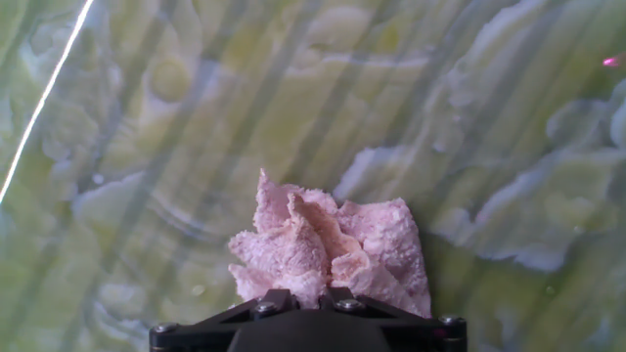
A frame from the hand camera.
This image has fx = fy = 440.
the spot at (x=246, y=34) camera depth - 10.6 inches
the spot at (x=146, y=26) distance from viewpoint - 10.9 inches
measured depth of the spot at (x=477, y=270) - 10.1 inches
the spot at (x=249, y=48) depth (from camera) - 10.6 inches
distance from camera to the spot at (x=117, y=148) - 11.2 inches
